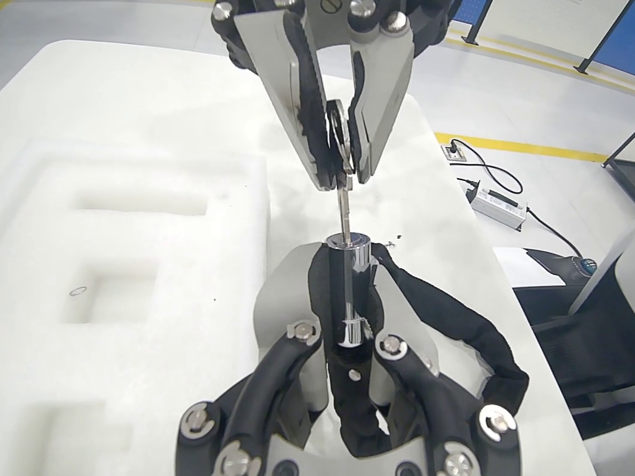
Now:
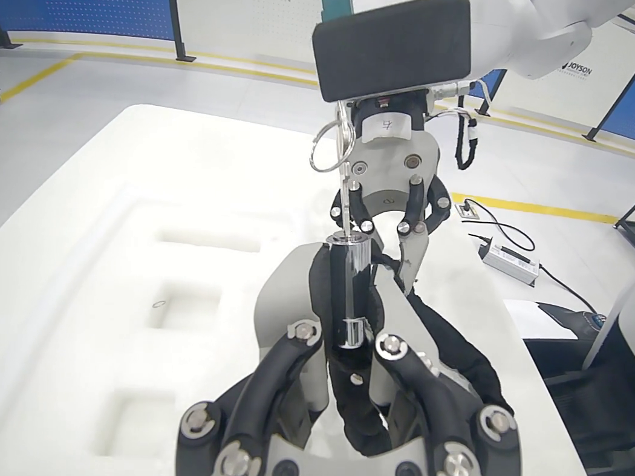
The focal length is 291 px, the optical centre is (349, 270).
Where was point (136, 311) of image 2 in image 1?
[51, 302]
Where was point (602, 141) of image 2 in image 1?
[594, 73]
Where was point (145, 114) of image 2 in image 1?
[67, 51]
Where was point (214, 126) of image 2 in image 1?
[151, 59]
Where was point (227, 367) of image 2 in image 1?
[168, 364]
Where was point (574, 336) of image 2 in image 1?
[562, 282]
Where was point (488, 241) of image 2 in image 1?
[475, 184]
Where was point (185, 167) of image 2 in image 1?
[116, 113]
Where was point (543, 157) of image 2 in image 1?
[533, 91]
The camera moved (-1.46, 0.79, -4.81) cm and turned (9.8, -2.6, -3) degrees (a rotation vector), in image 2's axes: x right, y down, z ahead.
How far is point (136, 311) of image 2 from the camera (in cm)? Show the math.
Match in image 1: (51, 302)
Lens distortion: too large to triangulate
Depth ~ 22.6 cm
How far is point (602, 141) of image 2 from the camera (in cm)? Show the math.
Match in image 1: (594, 73)
Lens distortion: too large to triangulate
Depth ~ 333.6 cm
